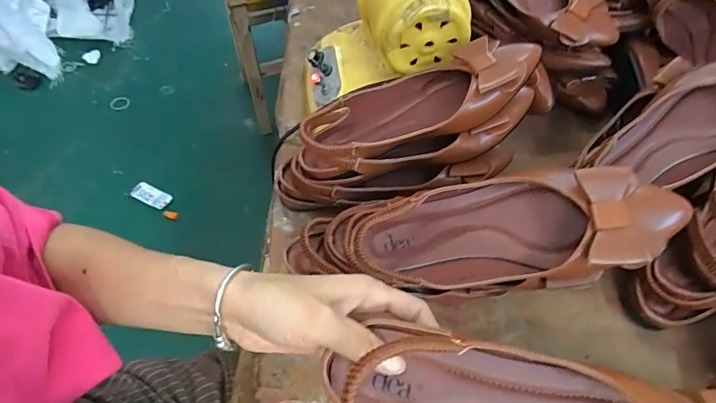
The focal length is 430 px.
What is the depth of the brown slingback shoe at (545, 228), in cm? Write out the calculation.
Edges: (355, 237), (688, 222)
Real size across the view ≈ 27.1 cm
Apparent size = √((688 - 355)² + (237 - 222)²) = 333 px
Depth = focal length · real size / apparent size = 430 · 27.1 / 333 = 35.0 cm
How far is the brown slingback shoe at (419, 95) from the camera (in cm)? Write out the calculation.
Edges: (307, 147), (541, 47)
Real size across the view ≈ 25.2 cm
Apparent size = √((541 - 307)² + (147 - 47)²) = 254 px
Depth = focal length · real size / apparent size = 430 · 25.2 / 254 = 42.7 cm
